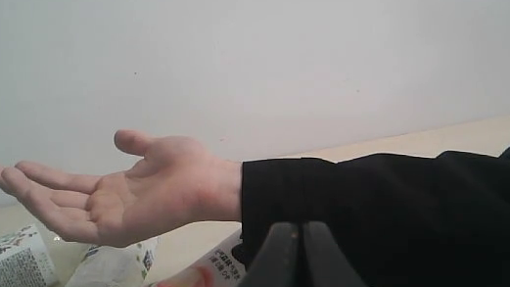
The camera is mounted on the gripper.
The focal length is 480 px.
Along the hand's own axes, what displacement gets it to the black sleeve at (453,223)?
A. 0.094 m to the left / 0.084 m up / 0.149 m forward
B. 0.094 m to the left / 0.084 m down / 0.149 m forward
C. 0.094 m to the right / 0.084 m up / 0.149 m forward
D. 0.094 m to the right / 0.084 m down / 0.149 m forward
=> D. 0.094 m to the right / 0.084 m down / 0.149 m forward
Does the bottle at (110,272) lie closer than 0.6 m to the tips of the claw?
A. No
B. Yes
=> B. Yes
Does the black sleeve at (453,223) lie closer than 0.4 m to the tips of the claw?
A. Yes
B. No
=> A. Yes
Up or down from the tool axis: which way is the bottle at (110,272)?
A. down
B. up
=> A. down
